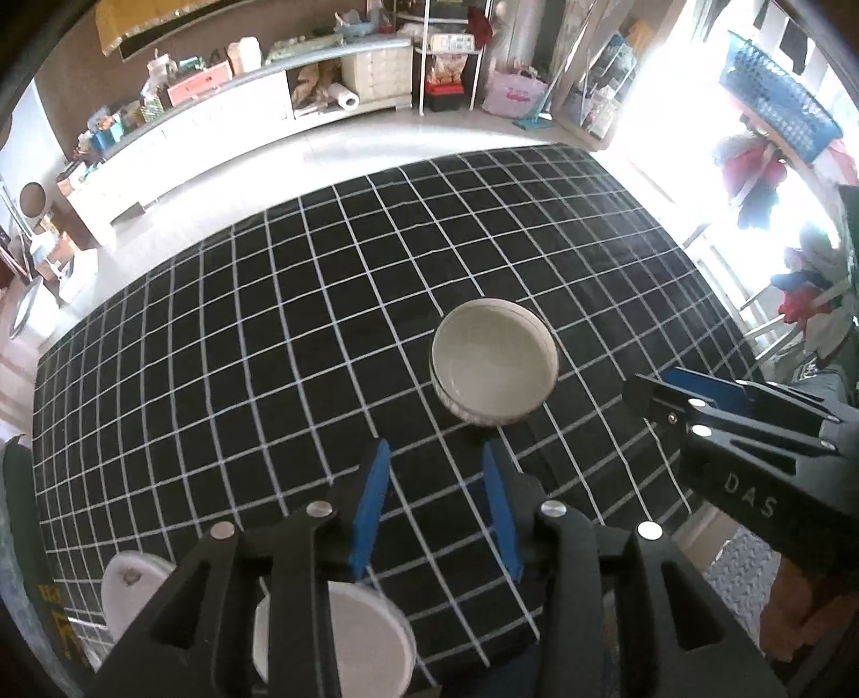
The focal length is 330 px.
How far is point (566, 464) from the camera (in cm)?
23.2
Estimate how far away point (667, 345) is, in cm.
28.1
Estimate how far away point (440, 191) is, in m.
0.349
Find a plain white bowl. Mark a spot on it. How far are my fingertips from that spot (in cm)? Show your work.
Where the fingertips would meet: at (433, 444), depth ≈ 13.1 cm
Plain white bowl: at (493, 355), depth ≈ 22.2 cm
Ahead = object depth - fingertip depth = 22.2 - 13.1 = 9.1 cm
Right of the fingertips ≈ 4.1 cm
Down from the fingertips ≈ -3.7 cm
Distance = √(ahead² + right² + down²) = √(9.1² + 4.1² + (-3.7)²) = 10.6 cm
